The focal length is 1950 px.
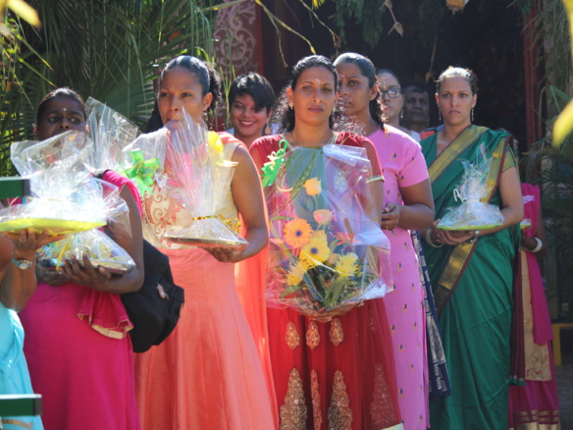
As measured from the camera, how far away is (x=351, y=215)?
324 inches

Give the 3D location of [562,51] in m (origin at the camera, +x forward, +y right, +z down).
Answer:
(15.83, 2.23, -1.32)

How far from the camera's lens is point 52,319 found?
6483mm

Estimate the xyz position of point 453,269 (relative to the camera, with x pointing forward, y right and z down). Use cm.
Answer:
(1125, 96, 31)

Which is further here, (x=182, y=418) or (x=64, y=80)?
(x=64, y=80)

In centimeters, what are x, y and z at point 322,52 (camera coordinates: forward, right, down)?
(1955, 36, -162)

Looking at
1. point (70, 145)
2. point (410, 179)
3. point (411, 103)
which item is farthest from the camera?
point (411, 103)

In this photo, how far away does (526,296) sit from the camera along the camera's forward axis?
12277 millimetres

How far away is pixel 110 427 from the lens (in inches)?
251

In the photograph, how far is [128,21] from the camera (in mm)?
10916

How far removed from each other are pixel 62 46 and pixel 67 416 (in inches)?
184

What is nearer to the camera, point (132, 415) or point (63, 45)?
point (132, 415)

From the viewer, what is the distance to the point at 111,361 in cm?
652

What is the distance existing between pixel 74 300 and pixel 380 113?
372 cm

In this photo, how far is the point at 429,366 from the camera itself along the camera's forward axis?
33.0 ft

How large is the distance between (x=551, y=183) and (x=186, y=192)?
8.23 metres

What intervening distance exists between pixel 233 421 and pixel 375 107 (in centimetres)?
305

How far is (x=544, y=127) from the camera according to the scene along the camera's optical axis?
18377 mm

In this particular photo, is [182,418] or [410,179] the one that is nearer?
[182,418]

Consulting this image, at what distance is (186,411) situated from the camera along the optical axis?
7470 millimetres

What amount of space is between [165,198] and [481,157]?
398cm

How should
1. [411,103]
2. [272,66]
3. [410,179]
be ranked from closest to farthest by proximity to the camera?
[410,179] → [411,103] → [272,66]

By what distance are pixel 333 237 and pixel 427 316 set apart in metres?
2.32
